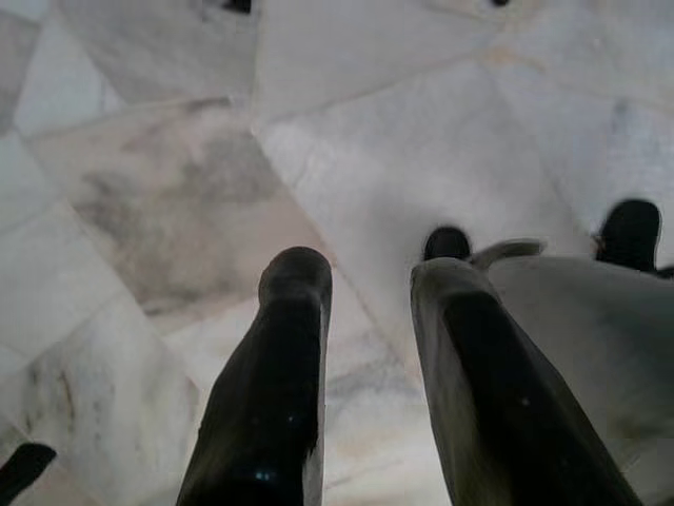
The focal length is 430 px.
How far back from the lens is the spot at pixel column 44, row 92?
Around 63.5 cm.

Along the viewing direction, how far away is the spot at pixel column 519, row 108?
Around 57.7 cm.

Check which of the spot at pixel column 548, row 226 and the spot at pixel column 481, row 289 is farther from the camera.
The spot at pixel column 548, row 226.

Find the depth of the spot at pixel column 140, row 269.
Around 66.4 cm.

